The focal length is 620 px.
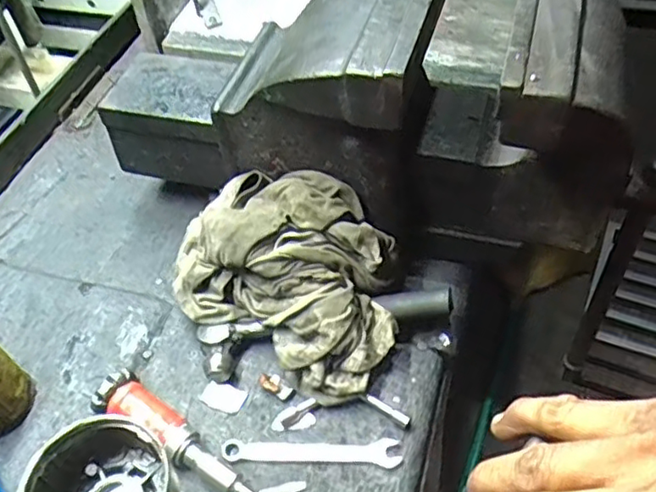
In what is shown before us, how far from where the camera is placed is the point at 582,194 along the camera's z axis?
0.54 m

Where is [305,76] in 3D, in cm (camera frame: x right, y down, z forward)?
(-1.8, -13.2, 48.3)

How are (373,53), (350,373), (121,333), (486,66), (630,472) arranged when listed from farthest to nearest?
(486,66)
(121,333)
(350,373)
(373,53)
(630,472)

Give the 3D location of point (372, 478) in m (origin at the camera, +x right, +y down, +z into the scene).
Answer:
(0.039, 0.202, 0.539)

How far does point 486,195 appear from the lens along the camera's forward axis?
1.926 ft

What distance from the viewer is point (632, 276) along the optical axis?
1.45 m

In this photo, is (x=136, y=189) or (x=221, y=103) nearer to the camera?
(x=221, y=103)

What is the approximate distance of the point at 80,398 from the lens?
60.3 cm

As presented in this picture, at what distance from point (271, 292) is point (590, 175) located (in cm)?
29.3

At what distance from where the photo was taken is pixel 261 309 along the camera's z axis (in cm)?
59.0

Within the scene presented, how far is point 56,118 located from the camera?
0.84 metres

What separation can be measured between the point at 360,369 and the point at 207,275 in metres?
0.18

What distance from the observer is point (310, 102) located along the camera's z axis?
19.64 inches

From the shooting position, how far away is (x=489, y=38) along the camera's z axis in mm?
907

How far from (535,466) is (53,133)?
82.1 centimetres

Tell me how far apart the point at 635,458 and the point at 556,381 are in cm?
145.8

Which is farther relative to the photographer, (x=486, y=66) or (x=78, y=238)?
(x=486, y=66)

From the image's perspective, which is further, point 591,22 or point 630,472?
point 591,22

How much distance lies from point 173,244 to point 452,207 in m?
0.33

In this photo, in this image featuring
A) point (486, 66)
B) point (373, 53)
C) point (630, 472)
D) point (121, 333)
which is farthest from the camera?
point (486, 66)

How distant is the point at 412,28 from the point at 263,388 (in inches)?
13.77

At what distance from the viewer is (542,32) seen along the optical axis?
459mm

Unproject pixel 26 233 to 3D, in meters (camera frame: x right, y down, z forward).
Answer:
(-0.369, -0.015, 0.758)
